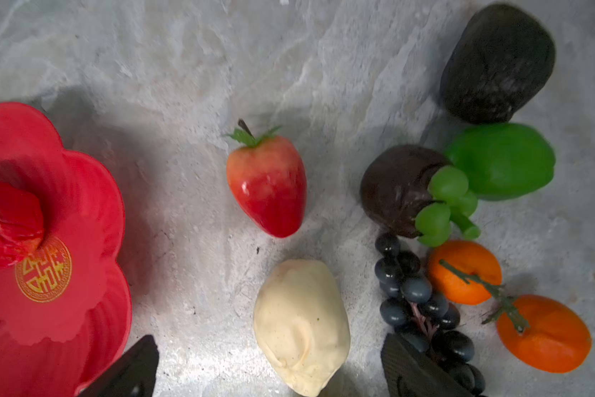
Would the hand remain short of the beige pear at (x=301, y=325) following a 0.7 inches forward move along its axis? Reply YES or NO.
YES.
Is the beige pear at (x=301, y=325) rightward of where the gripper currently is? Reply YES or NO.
YES.
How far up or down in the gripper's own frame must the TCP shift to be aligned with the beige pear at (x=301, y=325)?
1.3 inches down.
